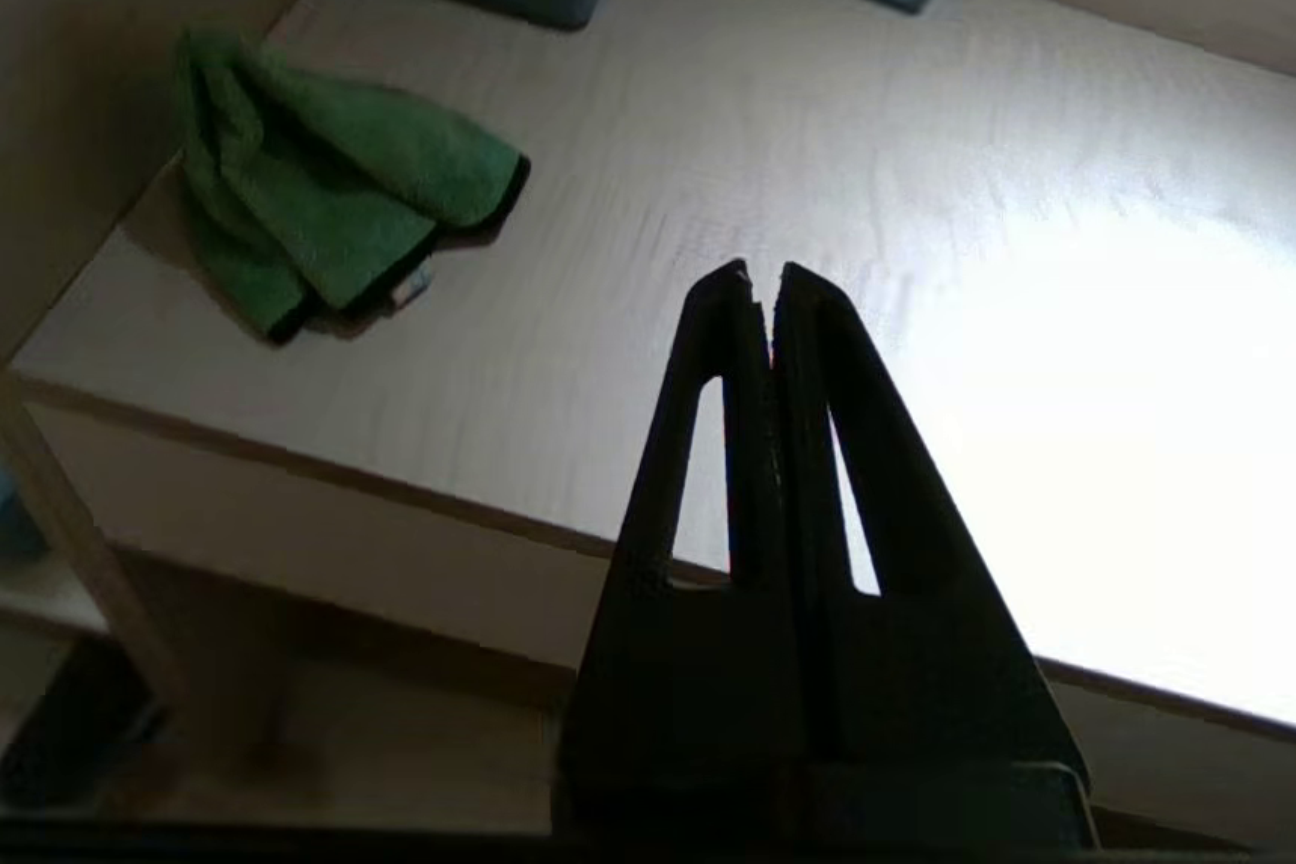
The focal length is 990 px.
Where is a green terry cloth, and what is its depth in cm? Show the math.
Location: (341, 172)
Edges: (275, 339), (361, 83)
Apparent size = √((361 - 275)² + (339 - 83)²) = 270 px
Physical size ≈ 12.0 cm
Depth = focal length · physical size / apparent size = 990 · 12.0 / 270 = 44.0 cm
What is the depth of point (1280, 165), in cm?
68.1
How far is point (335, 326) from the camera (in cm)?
44.5
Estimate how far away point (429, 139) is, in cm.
44.9
